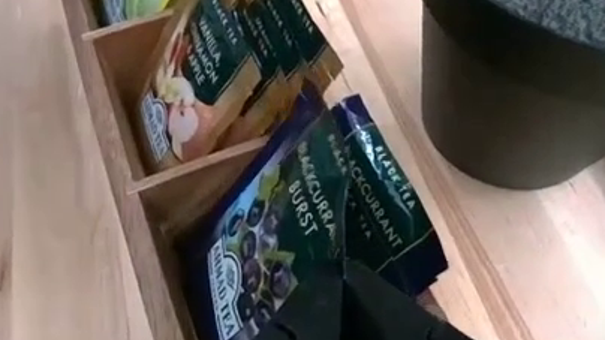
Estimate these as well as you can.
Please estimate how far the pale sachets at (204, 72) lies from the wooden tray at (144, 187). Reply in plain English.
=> I'd say 4.8cm.
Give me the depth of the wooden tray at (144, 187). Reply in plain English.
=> 16.0cm.
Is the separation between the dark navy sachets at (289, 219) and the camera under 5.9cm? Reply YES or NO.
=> NO.
